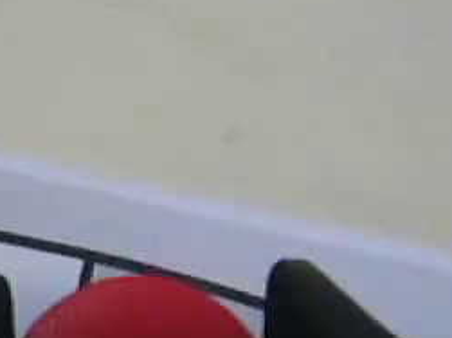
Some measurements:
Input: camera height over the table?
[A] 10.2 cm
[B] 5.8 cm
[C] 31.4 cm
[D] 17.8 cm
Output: D
